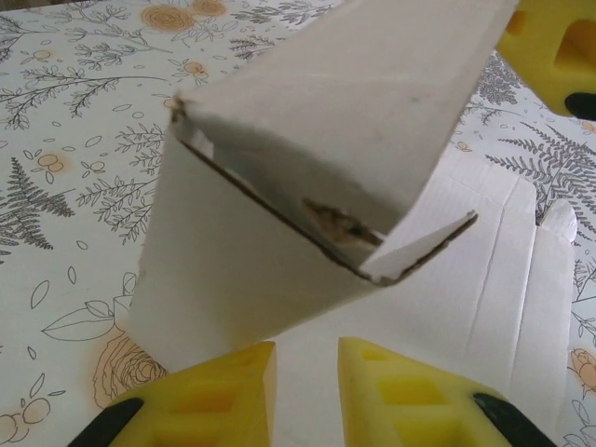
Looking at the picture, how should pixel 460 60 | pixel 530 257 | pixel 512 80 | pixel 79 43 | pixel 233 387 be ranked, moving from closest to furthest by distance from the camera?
pixel 460 60 < pixel 233 387 < pixel 530 257 < pixel 79 43 < pixel 512 80

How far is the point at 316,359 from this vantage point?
6.30 inches

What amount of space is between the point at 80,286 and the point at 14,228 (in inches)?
1.74

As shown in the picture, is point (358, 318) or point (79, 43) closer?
point (358, 318)

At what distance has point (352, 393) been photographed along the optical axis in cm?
7.6

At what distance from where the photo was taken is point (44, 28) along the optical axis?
0.248 metres

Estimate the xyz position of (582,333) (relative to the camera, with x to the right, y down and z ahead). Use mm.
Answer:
(155, 61, 198)

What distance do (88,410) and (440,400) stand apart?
5.04 inches

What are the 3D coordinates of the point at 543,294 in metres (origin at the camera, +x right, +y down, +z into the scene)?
(0.140, 0.041, 0.208)

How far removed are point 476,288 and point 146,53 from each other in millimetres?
267

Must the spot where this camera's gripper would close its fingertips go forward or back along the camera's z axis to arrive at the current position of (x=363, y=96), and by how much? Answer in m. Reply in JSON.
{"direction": "back", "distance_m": 0.051}

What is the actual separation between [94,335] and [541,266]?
0.800 feet

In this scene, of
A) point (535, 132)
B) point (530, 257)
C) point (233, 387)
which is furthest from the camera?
point (535, 132)

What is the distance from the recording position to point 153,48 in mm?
261

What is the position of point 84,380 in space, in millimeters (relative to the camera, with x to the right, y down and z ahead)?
(-83, 60, 137)

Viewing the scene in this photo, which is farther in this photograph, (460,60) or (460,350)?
(460,350)

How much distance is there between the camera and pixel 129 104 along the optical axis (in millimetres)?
225

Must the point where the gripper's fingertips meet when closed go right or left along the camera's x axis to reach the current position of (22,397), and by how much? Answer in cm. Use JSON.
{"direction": "left", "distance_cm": 10.3}

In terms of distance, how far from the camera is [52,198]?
177 mm

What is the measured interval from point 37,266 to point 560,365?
0.256 m

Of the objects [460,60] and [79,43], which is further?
[79,43]

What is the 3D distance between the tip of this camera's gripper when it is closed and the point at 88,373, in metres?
0.098

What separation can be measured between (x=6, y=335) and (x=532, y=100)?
418 millimetres

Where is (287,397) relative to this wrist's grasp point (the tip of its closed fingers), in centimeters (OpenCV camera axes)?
(-0.8, 3.7, 5.5)

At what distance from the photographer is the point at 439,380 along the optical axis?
6.9cm

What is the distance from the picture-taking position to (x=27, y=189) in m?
0.177

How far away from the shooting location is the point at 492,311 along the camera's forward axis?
0.637 feet
